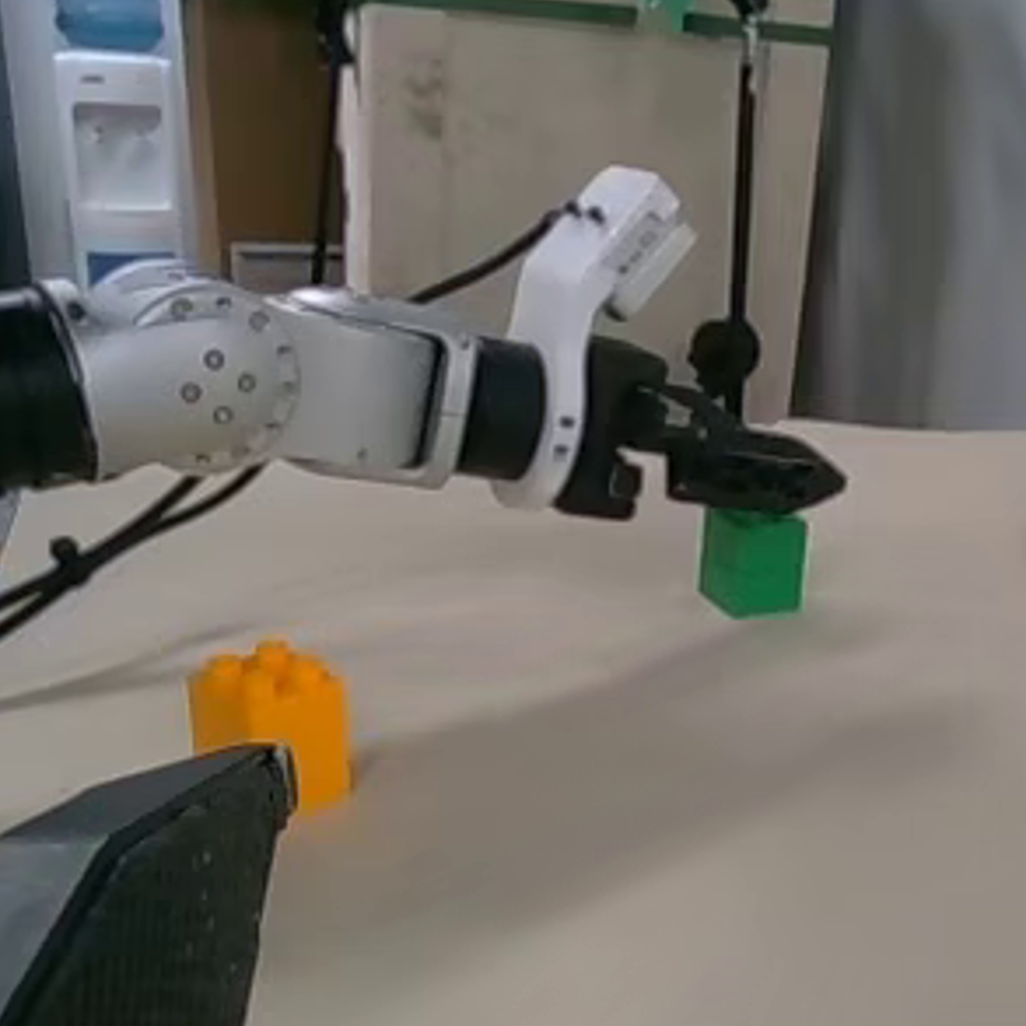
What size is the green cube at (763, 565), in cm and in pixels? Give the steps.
Physical size ≈ 4.0 cm
Edges: (702, 565), (803, 565)
Size in pixels = 803 - 702 = 101 px
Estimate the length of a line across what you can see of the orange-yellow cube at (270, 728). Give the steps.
Physical size ≈ 3.9 cm
Edges: (194, 732), (348, 725)
Size in pixels = √((348 - 194)² + (732 - 725)²) = 154 px
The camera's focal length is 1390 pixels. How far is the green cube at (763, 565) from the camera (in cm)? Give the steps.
Depth = focal length · physical size / size in pixels = 1390 · 4.0 / 101 = 55.0 cm
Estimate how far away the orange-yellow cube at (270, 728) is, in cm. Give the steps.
Depth = focal length · physical size / size in pixels = 1390 · 3.9 / 154 = 35.2 cm
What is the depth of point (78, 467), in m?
0.38
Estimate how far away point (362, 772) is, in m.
0.43
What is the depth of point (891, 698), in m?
0.49
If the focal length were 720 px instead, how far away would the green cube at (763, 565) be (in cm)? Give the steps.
Depth = focal length · physical size / size in pixels = 720 · 4.0 / 101 = 28.5 cm
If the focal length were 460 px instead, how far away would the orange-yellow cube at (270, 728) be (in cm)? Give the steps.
Depth = focal length · physical size / size in pixels = 460 · 3.9 / 154 = 11.6 cm
